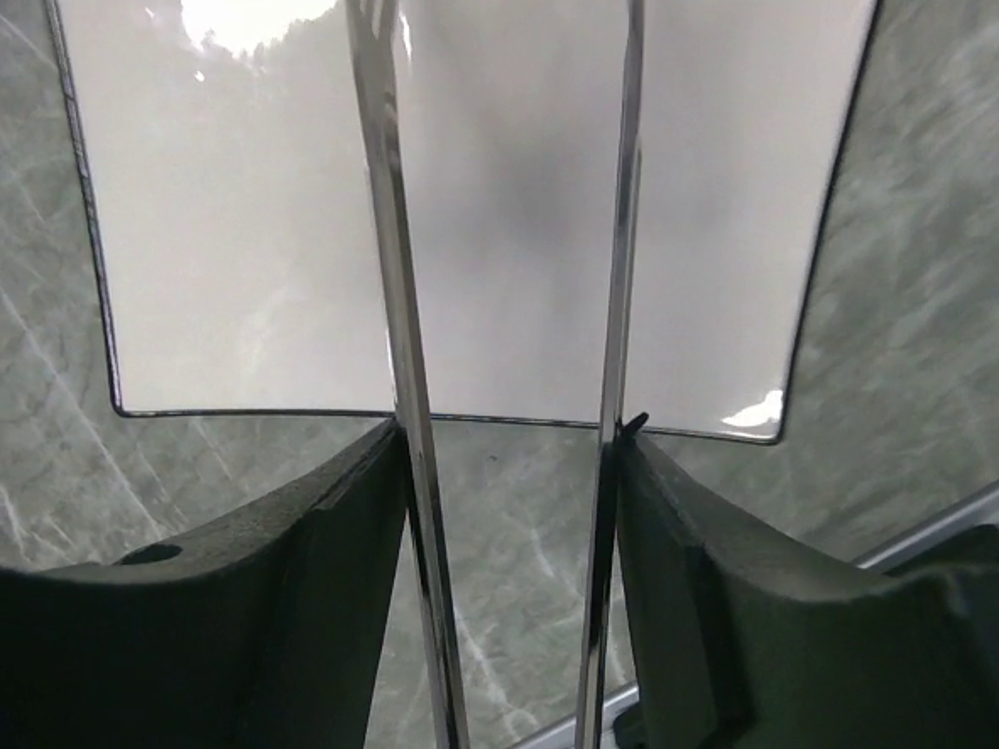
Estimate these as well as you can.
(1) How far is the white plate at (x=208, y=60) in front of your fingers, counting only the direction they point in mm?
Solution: 89 mm.
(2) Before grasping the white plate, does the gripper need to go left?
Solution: Yes.
